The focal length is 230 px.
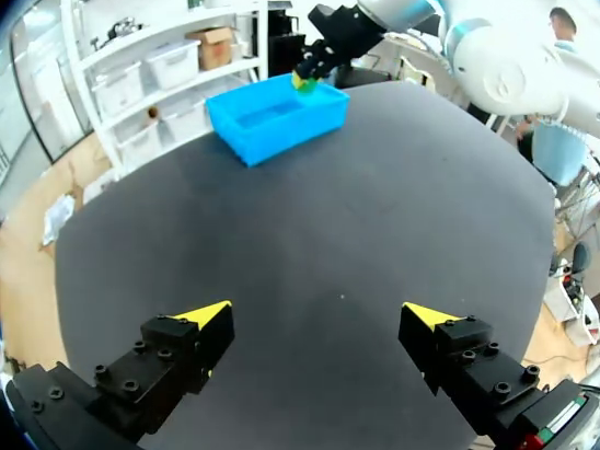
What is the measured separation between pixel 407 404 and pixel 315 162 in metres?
0.37

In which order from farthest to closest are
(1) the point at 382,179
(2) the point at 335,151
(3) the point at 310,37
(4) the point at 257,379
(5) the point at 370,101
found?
1. (3) the point at 310,37
2. (5) the point at 370,101
3. (2) the point at 335,151
4. (1) the point at 382,179
5. (4) the point at 257,379

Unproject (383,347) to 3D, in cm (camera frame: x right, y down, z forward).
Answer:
(8.8, 13.4, 21.3)

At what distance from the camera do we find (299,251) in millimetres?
279

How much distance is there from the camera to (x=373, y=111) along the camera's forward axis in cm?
49.9

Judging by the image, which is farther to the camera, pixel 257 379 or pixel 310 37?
pixel 310 37

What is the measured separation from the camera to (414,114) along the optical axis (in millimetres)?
514

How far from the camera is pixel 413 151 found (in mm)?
409

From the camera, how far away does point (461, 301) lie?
0.778ft

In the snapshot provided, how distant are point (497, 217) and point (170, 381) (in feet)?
1.64

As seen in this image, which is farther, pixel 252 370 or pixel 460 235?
pixel 460 235

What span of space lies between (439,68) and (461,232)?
274.8 cm

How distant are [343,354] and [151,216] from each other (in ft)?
1.06

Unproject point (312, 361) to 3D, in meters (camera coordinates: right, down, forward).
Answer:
(0.011, 0.141, 0.208)

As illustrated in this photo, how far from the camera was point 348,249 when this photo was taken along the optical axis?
0.927ft

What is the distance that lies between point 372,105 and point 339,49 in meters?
0.30

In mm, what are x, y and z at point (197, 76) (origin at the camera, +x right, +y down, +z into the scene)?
(-612, -853, 1041)

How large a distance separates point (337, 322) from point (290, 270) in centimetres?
8.0

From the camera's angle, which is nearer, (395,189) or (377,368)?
(377,368)

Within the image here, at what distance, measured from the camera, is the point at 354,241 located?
0.29m

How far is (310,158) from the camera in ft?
1.24

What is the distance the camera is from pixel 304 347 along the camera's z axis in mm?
216

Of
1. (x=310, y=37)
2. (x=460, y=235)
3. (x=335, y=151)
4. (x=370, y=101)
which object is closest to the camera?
(x=460, y=235)
